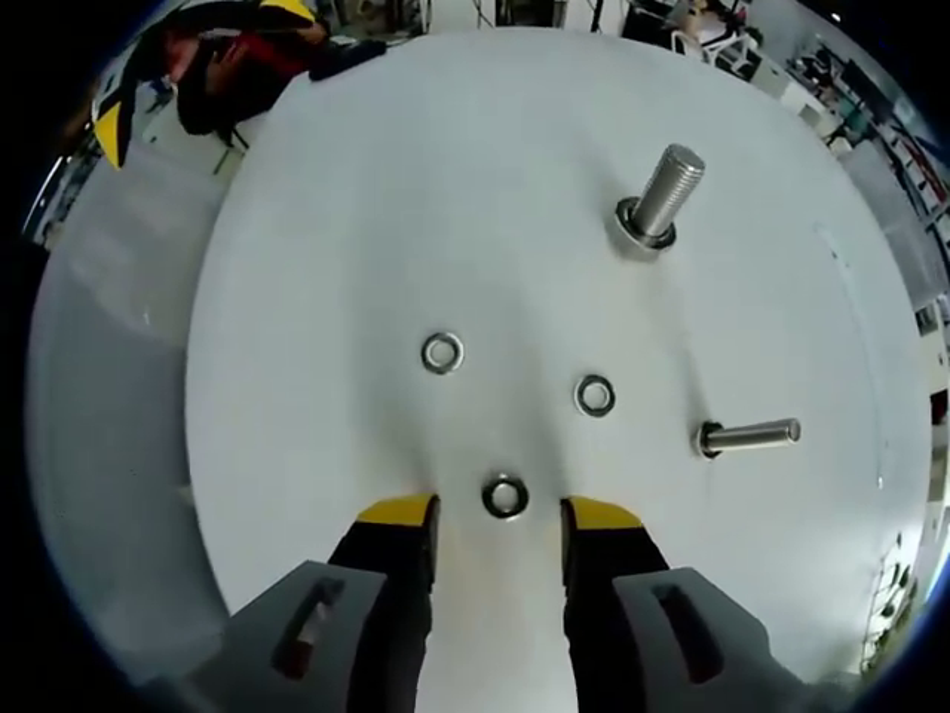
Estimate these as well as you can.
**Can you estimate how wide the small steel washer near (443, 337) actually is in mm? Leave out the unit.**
19

